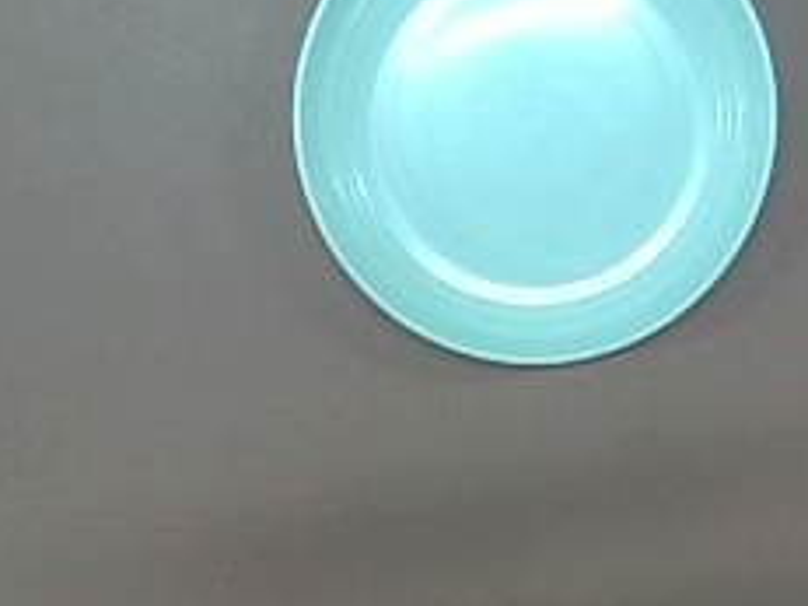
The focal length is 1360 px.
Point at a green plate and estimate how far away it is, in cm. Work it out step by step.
Position in the image: (533, 78)
Edge pixels: (295, 115), (774, 115)
Size in the image = 774 - 295 = 479 px
Physical size ≈ 19.6 cm
Depth = focal length · physical size / size in the image = 1360 · 19.6 / 479 = 55.6 cm
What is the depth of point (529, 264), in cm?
58.7
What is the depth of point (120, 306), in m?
0.59
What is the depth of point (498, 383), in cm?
60.4
